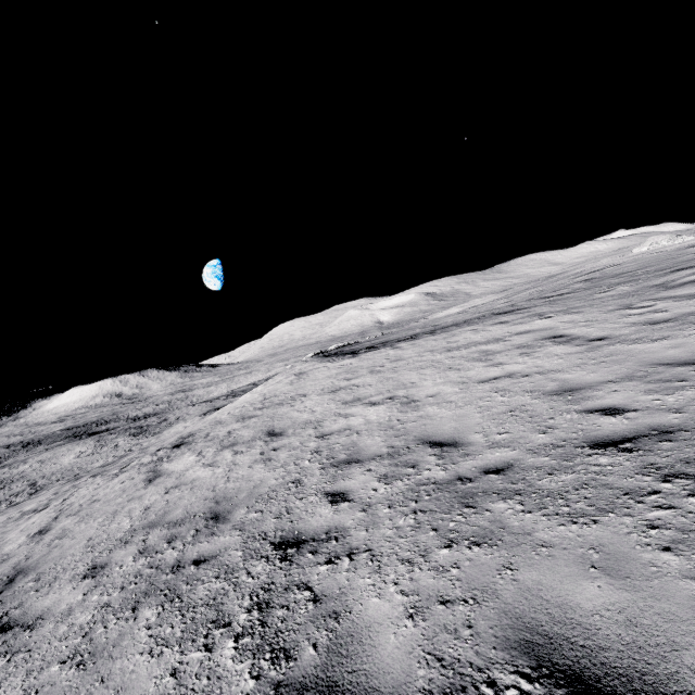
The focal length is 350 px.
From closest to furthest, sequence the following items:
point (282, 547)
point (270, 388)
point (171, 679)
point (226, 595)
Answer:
point (171, 679)
point (226, 595)
point (282, 547)
point (270, 388)

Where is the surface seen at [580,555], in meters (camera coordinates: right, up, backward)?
(1.79, -1.60, -2.67)

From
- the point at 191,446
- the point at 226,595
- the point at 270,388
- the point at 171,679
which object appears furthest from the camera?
the point at 270,388

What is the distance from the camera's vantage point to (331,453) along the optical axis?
716 centimetres

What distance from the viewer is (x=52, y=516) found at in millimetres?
10703

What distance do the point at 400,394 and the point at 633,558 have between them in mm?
7060

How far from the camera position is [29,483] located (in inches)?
1561

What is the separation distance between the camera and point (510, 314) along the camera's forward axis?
14703mm

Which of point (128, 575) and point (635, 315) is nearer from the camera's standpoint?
point (128, 575)

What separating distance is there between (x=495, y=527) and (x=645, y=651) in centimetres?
146

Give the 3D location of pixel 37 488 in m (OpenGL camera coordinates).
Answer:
(-31.81, -14.43, -35.66)

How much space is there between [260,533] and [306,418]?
570cm

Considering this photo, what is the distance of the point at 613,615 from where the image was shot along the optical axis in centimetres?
215

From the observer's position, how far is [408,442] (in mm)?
6344

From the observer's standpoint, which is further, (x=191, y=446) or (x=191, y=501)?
(x=191, y=446)

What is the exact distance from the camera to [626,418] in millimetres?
4633

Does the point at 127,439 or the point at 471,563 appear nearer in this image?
the point at 471,563

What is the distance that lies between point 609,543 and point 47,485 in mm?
47586

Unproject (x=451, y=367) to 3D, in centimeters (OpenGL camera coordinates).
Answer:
(307, -59, -1029)

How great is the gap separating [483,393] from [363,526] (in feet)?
14.5

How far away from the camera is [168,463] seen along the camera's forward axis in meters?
12.4

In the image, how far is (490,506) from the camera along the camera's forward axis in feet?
12.2

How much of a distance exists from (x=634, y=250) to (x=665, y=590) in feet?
93.8
